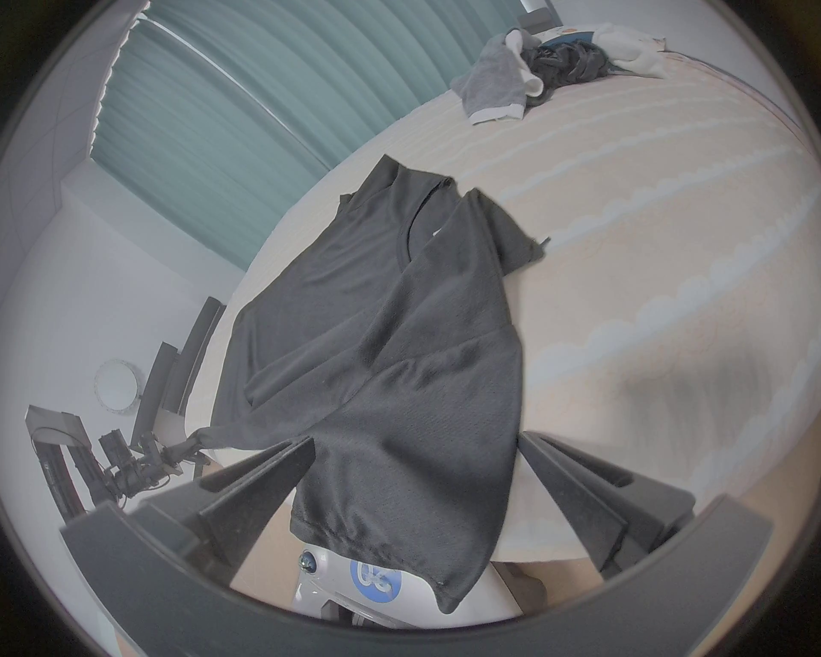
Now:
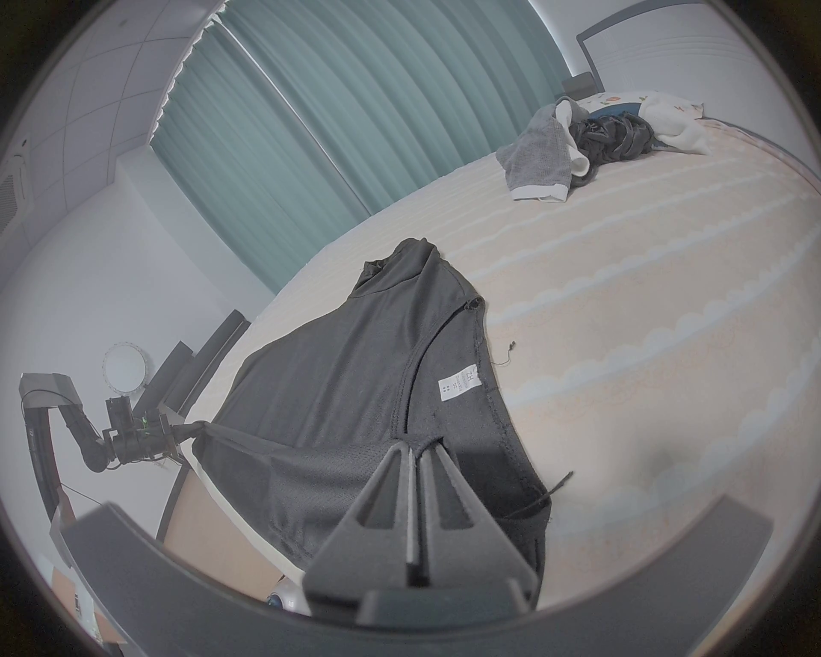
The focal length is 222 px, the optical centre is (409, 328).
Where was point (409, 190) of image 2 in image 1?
[368, 138]
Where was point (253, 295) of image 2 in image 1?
[224, 278]
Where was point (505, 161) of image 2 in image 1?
[460, 89]
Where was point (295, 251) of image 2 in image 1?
[259, 223]
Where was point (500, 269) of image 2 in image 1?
[464, 180]
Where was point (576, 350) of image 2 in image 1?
[540, 225]
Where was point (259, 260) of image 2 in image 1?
[223, 241]
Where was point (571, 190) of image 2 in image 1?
[527, 109]
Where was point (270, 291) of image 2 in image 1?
[241, 268]
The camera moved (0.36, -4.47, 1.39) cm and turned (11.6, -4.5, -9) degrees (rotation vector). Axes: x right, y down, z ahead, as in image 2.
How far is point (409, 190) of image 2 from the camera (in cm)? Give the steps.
In image 1: (368, 138)
Lens distortion: too large to triangulate
Depth ≈ 141.9 cm
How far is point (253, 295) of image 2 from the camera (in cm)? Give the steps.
In image 1: (224, 278)
Lens distortion: too large to triangulate
Depth ≈ 218.3 cm
